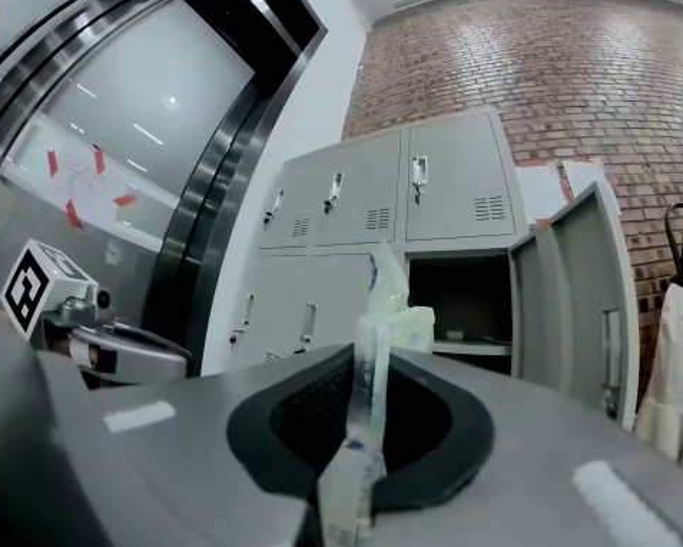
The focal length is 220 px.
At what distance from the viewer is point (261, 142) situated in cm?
83.8

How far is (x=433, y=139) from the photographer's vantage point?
1.764 ft

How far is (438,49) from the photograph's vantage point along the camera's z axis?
3.708 feet

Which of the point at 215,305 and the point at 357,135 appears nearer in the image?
the point at 215,305

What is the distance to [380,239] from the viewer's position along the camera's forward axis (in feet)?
1.830

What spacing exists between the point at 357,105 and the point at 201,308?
1.704 metres

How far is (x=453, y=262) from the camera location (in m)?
0.504

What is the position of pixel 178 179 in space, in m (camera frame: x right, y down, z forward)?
(-0.700, -0.363, 0.766)

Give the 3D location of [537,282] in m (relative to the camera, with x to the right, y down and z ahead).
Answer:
(0.335, 0.028, 0.287)

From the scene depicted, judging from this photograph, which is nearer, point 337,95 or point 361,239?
point 361,239

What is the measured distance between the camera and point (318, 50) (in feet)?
3.597

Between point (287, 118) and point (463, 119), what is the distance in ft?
2.877

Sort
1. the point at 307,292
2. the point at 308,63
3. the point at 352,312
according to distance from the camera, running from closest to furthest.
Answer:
1. the point at 352,312
2. the point at 307,292
3. the point at 308,63

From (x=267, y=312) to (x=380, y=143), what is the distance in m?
0.683

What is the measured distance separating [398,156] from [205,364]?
37.21 inches

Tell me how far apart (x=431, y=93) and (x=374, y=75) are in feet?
2.406

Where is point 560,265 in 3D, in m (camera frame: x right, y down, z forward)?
(0.318, 0.000, 0.224)

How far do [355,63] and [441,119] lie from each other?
1.870 metres

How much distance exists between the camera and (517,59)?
74.4 cm

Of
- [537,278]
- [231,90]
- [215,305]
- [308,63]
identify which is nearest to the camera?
[537,278]

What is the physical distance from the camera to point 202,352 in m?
0.692

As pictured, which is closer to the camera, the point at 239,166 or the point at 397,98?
the point at 239,166

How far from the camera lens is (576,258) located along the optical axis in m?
0.195
